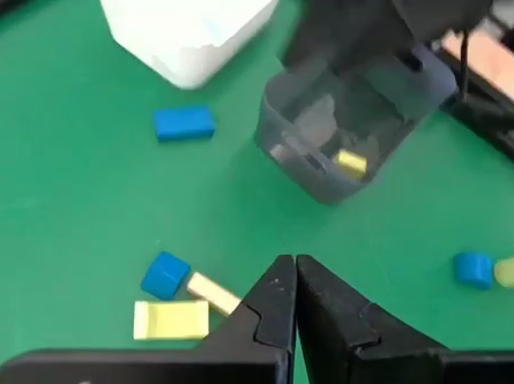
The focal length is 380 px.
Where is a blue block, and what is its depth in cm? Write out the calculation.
Location: (168, 271)
Edges: (155, 295), (176, 257)
Size in pixels = √((176 - 155)² + (295 - 257)²) = 43 px
Real size ≈ 3.9 cm
Depth = focal length × real size / size in pixels = 380 × 3.9 / 43 = 34.5 cm
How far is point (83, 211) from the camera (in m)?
0.353
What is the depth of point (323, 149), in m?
0.429
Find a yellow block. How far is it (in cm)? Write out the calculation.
Location: (170, 321)
Edges: (134, 320), (208, 320)
Size in pixels = 208 - 134 = 74 px
Real size ≈ 6.1 cm
Depth = focal length × real size / size in pixels = 380 × 6.1 / 74 = 31.3 cm
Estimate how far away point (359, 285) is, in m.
0.386
